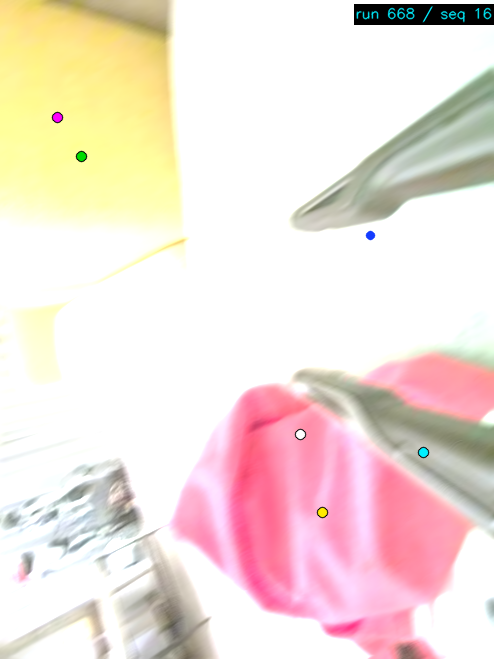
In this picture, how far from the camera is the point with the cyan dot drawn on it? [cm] 6.4
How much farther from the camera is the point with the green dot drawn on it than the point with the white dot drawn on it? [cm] 25.6
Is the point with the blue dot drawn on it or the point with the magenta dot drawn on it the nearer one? point with the blue dot drawn on it
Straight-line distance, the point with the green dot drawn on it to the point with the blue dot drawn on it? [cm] 43.1
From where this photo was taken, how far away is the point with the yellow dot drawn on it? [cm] 15.3
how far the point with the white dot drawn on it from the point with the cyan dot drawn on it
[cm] 13.4
